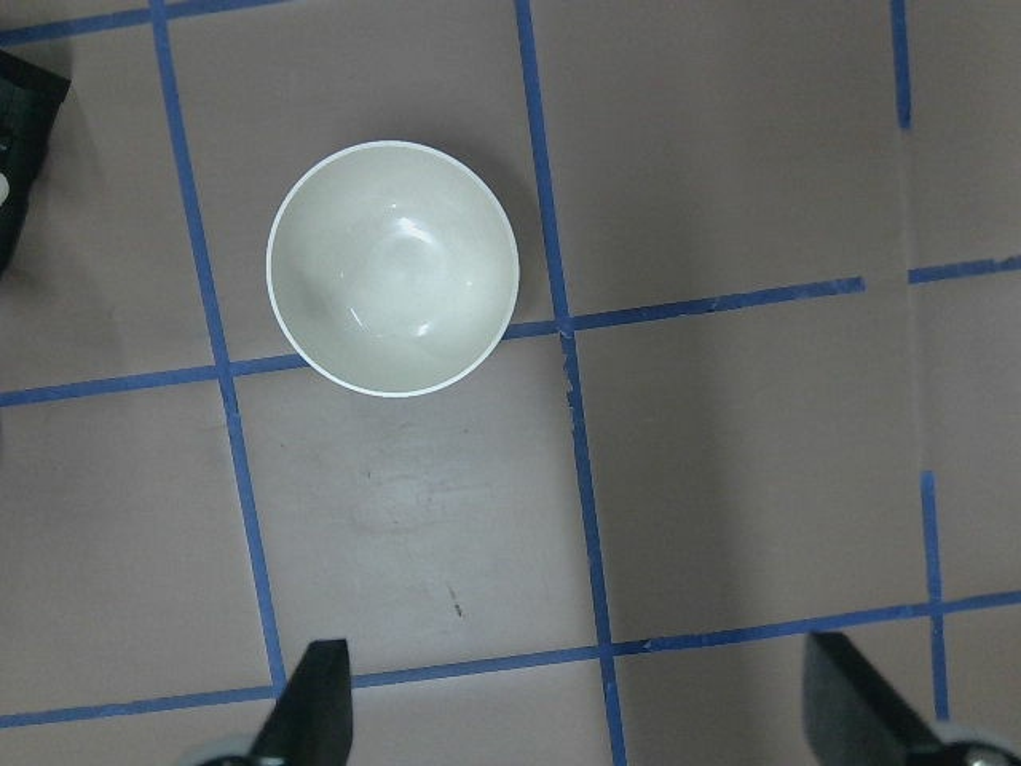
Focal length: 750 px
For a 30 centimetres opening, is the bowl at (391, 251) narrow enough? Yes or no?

Yes

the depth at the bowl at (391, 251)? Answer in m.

0.508 metres

